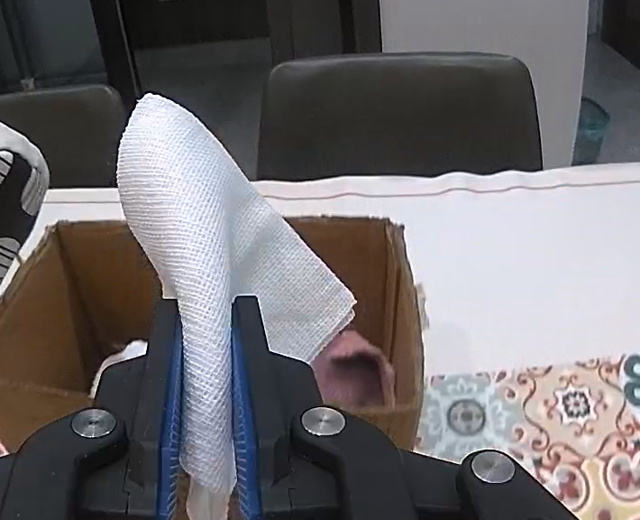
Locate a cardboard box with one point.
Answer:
(16, 375)

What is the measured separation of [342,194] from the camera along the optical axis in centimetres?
63.8

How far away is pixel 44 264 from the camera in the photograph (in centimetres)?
33.4

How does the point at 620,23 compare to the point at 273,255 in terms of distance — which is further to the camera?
the point at 620,23

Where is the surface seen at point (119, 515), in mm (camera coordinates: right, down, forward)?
(-26, 37, 69)

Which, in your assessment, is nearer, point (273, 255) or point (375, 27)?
point (273, 255)

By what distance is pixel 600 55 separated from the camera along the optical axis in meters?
2.941

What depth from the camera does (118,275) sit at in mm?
373

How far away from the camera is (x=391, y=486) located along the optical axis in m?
0.073

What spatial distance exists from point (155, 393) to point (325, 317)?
6.7 centimetres

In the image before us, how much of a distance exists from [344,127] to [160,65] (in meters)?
2.813

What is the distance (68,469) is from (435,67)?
0.692m

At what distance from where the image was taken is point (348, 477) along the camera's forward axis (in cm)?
7.5

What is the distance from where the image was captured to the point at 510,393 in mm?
411

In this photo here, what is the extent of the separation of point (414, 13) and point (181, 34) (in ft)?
7.639

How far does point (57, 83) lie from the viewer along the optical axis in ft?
5.149

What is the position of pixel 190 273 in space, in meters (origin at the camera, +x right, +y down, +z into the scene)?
(-0.028, 0.003, 0.119)

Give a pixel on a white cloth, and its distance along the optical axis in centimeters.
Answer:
(214, 235), 12.5 centimeters
